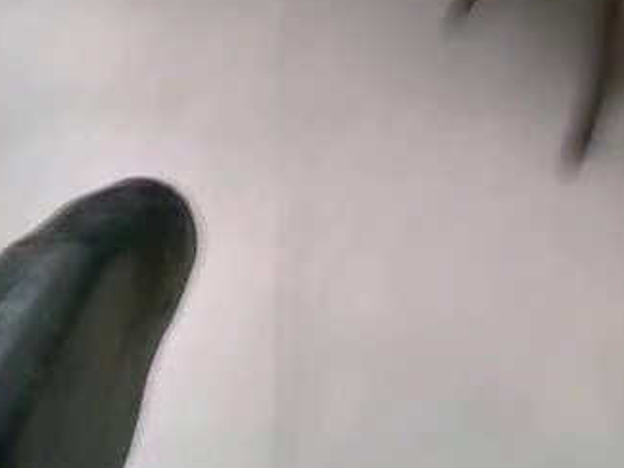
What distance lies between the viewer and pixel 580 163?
1106 millimetres

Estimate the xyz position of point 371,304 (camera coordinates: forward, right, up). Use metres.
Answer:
(0.974, 0.075, -0.085)

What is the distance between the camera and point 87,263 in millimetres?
77

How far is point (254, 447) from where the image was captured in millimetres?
885

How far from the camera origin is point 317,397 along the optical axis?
913 mm

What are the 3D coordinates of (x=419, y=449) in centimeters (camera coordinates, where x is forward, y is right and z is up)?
(88.1, 12.0, -23.6)

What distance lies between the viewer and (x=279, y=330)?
0.957 metres

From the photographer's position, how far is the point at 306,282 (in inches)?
38.99

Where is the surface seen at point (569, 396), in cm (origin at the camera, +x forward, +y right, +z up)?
(90.4, 29.9, -18.7)

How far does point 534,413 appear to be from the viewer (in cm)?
89.6

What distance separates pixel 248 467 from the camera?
0.874 meters

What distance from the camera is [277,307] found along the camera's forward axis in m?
0.972
